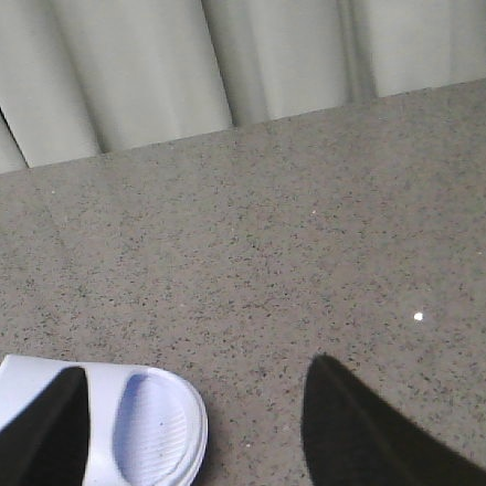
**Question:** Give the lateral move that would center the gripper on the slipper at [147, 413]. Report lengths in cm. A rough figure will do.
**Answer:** 3 centimeters left

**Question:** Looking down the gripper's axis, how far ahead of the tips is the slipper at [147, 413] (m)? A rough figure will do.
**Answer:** 0.18 meters

